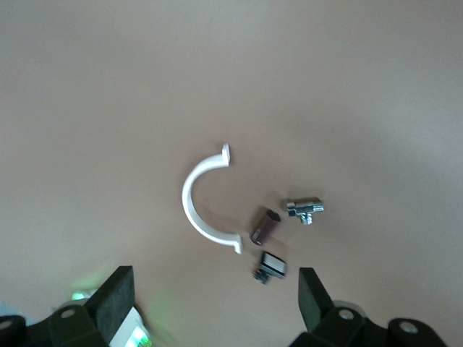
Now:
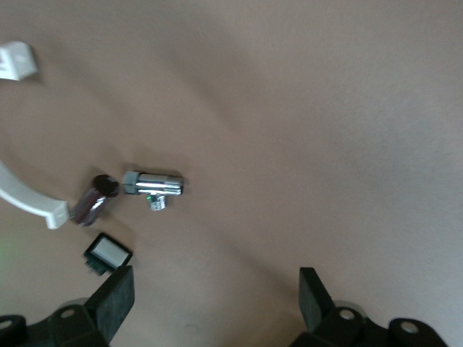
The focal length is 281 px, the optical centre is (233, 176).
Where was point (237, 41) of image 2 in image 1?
[347, 117]
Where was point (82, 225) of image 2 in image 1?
[259, 245]
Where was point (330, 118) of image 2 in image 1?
[407, 145]
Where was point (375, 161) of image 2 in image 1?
[443, 163]
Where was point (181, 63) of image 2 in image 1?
[316, 135]
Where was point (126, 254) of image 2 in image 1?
[283, 263]
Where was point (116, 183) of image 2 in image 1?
[277, 213]
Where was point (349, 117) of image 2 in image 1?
[419, 142]
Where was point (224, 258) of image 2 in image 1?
[352, 251]
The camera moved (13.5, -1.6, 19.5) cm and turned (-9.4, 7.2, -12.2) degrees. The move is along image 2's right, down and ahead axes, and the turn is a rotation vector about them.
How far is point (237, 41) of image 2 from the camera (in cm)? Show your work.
Same point in image 1: (347, 117)
Lens distortion: small
Corrected for the turn = (347, 117) rotated by (9.4, -7.2, 12.2) degrees = (326, 93)
Disparity in x = 326 - 237 = 89 px
Pixels from centre = 326 - 233 = 93 px
Depth = (focal length × move right - pixels from centre × move ahead) / disparity = (281 × 13.5 - 93 × 19.5) / 89 = (3793.5 - 1813.5) / 89 = 1980 / 89 = 22.2 cm
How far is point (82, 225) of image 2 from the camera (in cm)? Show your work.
Same point in image 1: (259, 245)
Lens distortion: small
Corrected for the turn = (259, 245) rotated by (9.4, -7.2, 12.2) degrees = (214, 198)
Disparity in x = 214 - 82 = 132 px
Pixels from centre = 214 - 233 = -19 px
Depth = (focal length × move right - pixels from centre × move ahead) / disparity = (281 × 13.5 - (-19) × 19.5) / 132 = (3793.5 - (-370.5)) / 132 = 4164 / 132 = 31.5 cm
